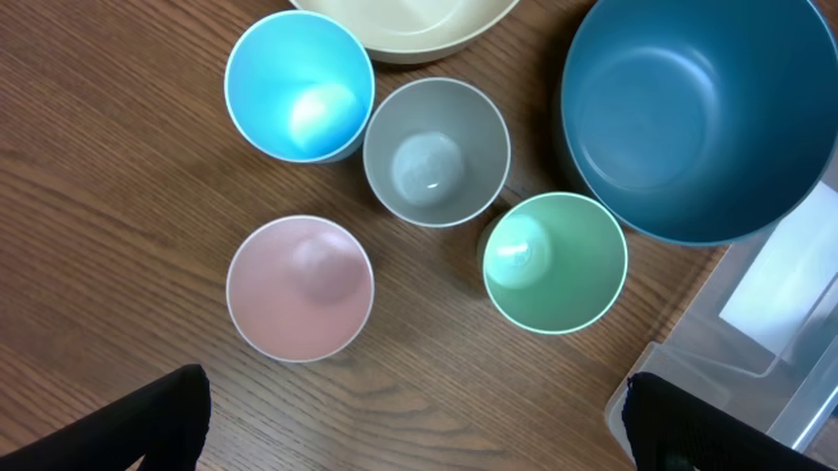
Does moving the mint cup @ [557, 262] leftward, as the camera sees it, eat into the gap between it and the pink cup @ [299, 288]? yes
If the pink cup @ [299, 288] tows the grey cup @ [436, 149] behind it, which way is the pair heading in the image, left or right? left
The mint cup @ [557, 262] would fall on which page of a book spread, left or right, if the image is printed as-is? right
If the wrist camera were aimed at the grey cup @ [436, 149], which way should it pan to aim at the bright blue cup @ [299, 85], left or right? left
